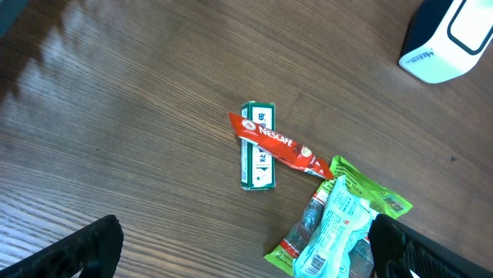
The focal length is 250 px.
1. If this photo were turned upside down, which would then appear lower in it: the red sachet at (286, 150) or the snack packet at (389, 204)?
the red sachet
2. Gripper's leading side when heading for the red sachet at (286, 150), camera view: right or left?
right
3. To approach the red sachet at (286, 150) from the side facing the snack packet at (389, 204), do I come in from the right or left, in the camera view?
right
